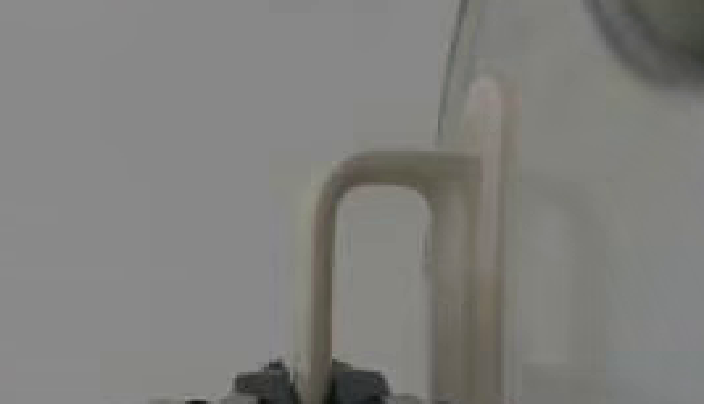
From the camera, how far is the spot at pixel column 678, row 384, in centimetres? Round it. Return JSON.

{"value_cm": 56}

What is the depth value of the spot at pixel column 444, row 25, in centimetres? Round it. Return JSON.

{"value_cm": 55}

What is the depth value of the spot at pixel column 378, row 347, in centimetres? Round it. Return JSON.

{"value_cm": 57}

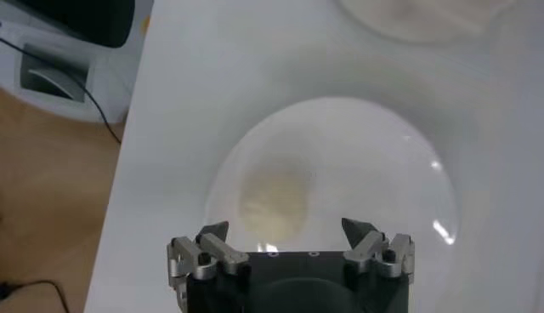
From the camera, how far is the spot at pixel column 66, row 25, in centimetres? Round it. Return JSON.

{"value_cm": 74}

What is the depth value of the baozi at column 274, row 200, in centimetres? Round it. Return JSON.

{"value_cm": 33}

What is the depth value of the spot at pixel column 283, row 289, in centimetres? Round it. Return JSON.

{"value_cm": 14}

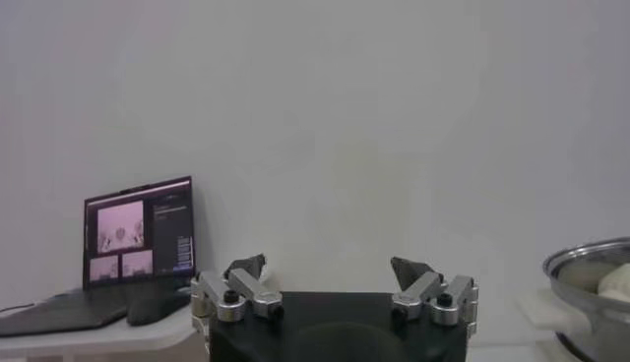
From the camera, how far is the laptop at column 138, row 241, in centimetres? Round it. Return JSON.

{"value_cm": 83}

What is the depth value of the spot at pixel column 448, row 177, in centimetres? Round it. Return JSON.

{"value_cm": 67}

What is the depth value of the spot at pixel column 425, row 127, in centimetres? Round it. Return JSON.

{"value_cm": 69}

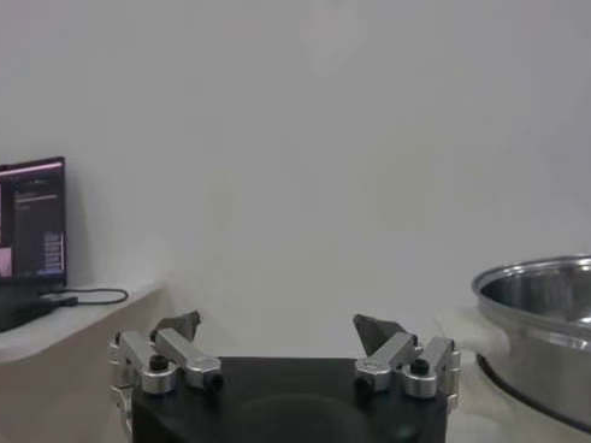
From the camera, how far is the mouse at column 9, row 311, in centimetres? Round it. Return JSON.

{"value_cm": 48}

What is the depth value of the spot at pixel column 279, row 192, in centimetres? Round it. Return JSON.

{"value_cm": 72}

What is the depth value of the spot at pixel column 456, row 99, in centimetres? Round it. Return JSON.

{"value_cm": 67}

